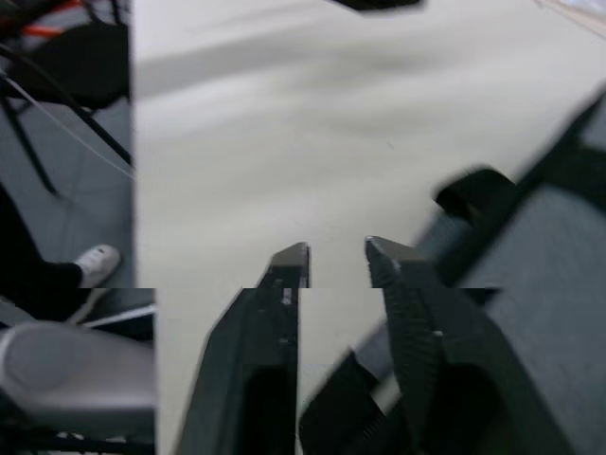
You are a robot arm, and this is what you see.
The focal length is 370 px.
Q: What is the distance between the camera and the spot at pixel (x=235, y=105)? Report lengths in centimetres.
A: 27.3
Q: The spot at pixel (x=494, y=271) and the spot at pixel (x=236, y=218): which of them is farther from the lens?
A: spot at pixel (x=236, y=218)
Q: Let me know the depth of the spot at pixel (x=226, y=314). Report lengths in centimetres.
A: 7.2
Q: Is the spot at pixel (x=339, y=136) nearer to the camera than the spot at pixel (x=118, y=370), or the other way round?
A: spot at pixel (x=339, y=136)
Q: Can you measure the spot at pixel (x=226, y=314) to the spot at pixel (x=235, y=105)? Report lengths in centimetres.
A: 23.0
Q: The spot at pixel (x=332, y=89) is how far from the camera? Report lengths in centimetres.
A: 27.3
